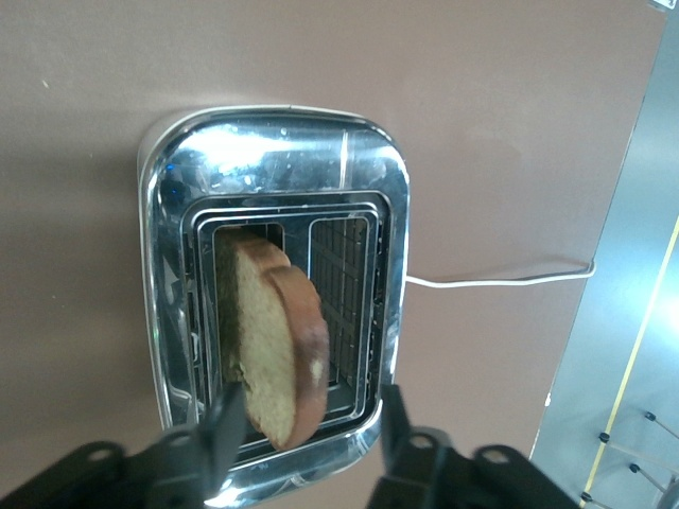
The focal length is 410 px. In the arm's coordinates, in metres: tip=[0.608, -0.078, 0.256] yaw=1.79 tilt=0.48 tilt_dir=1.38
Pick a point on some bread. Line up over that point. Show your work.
Bread: at (272, 323)
Spot straight below the gripper: (284, 360)
Offset right in the picture ≈ -0.002 m
Offset up in the picture ≈ 0.015 m
Picture right, in the arm's axes = (cos(yaw), sin(yaw)) = (cos(1.79), sin(1.79)) = (-0.217, 0.976)
Picture up, in the arm's axes = (-sin(yaw), cos(yaw)) = (-0.976, -0.217)
Move = offset right × picture right + offset up × picture up = -0.002 × (-0.217, 0.976) + 0.015 × (-0.976, -0.217) = (-0.014, -0.005) m
New position = tip + move = (0.608, -0.078) + (-0.014, -0.005) = (0.594, -0.083) m
Distance to move = √((-0.014)² + (-0.005)²) = 0.015 m
Lined up to begin with (within 0.02 m)? 0.015 < 0.02, so yes
